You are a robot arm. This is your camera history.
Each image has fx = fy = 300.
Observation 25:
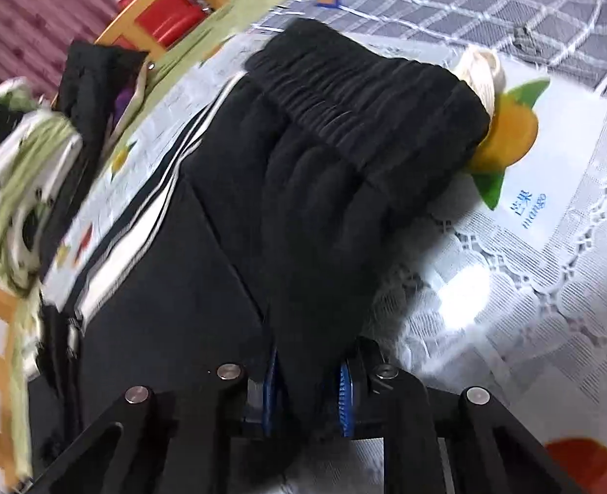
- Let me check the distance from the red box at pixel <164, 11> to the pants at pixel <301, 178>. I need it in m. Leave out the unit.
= 2.120
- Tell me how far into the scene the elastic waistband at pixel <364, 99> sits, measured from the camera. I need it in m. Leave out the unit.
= 0.096
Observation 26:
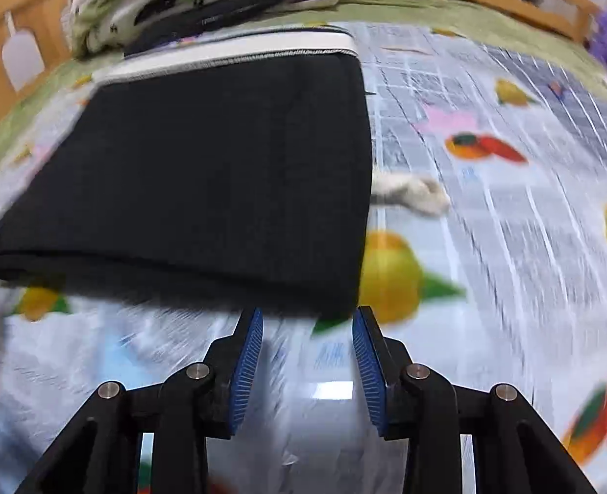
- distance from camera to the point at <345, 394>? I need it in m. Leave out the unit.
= 0.129
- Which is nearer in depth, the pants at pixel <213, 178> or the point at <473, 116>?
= pants at pixel <213, 178>
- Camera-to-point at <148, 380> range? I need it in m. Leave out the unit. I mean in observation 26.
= 0.134
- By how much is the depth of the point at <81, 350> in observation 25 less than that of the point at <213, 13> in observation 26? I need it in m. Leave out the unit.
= 0.262
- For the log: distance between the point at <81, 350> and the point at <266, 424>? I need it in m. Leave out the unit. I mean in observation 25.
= 0.276
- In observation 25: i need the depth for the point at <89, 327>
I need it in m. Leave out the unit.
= 0.233
